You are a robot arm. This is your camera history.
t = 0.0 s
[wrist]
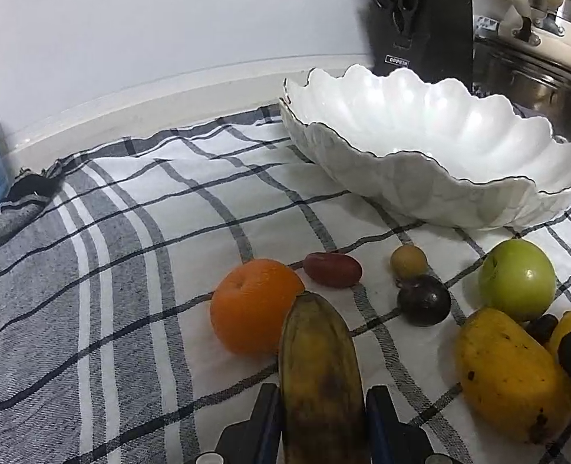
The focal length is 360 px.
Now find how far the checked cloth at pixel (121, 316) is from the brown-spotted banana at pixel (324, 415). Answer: About 14.7 centimetres
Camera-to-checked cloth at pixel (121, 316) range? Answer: About 19.3 centimetres
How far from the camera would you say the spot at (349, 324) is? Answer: About 18.6 centimetres
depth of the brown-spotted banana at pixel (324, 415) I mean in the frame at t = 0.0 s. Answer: About 9.4 centimetres
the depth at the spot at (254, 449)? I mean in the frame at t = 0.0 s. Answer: About 7.4 centimetres
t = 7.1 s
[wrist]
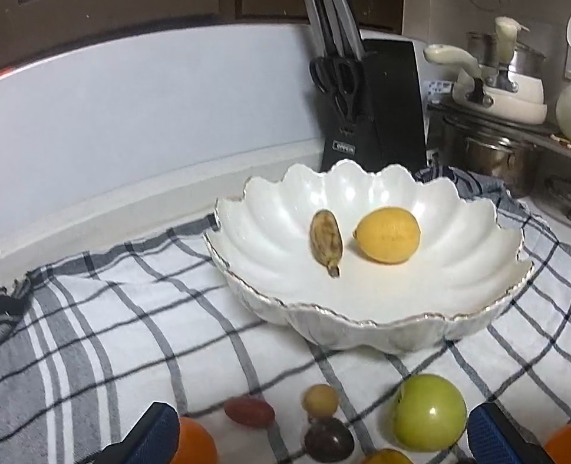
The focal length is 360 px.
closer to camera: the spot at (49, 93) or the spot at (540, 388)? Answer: The spot at (540, 388)
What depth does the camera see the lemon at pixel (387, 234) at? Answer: About 32.6 centimetres
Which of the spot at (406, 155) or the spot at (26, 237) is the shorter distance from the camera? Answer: The spot at (26, 237)
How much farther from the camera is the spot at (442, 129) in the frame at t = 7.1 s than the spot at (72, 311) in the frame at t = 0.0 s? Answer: 40.1 centimetres
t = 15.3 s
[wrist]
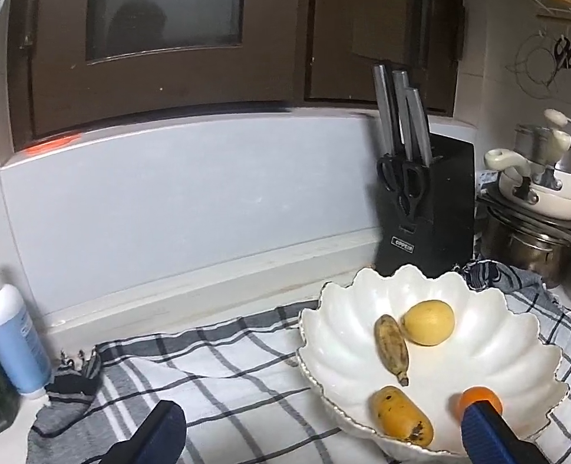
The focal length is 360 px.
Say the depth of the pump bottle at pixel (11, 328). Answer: About 28.8 centimetres
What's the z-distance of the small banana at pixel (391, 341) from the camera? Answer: About 37.3 centimetres
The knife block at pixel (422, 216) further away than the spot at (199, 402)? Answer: Yes
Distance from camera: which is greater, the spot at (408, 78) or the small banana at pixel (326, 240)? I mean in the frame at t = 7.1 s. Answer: The spot at (408, 78)
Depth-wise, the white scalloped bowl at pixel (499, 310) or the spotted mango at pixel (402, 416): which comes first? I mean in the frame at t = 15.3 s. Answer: The spotted mango
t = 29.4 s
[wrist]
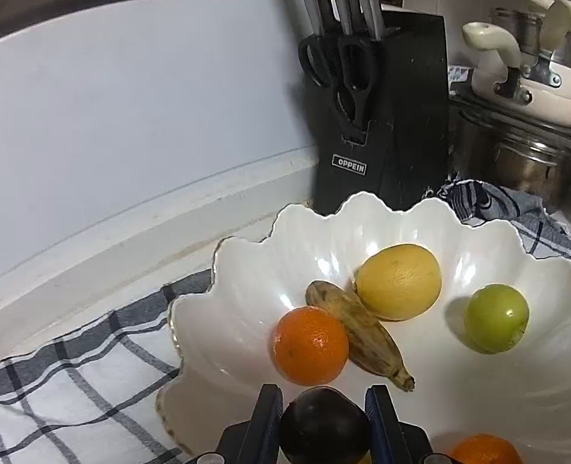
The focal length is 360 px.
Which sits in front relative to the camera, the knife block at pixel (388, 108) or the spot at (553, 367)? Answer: The spot at (553, 367)
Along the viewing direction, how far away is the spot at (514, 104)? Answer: About 38.4 centimetres
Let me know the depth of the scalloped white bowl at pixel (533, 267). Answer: About 23.5 centimetres
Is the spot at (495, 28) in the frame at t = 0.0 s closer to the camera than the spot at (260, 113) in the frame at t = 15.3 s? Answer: No
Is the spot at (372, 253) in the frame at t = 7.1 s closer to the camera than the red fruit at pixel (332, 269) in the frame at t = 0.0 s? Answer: No
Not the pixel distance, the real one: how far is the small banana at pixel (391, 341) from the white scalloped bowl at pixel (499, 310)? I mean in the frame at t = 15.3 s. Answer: About 15.4 centimetres
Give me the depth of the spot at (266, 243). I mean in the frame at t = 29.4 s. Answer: About 26.0 centimetres
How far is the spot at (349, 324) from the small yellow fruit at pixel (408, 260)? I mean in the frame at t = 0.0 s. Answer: About 5.3 centimetres
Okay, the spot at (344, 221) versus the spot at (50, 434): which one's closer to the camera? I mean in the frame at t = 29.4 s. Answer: The spot at (50, 434)
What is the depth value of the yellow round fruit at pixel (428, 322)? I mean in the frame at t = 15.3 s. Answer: About 38.1 centimetres
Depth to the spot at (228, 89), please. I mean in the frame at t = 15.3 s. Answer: About 42.8 centimetres
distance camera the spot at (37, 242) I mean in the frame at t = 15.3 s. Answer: About 34.7 centimetres
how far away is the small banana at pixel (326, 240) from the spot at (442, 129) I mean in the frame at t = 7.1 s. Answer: About 39.8 centimetres
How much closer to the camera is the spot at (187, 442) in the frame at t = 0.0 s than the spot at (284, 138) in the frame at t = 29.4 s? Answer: 26.9 centimetres
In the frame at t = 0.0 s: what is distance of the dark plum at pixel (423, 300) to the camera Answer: About 17.7 centimetres
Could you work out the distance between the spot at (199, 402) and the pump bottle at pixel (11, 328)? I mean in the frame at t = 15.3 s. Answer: About 22.0 centimetres
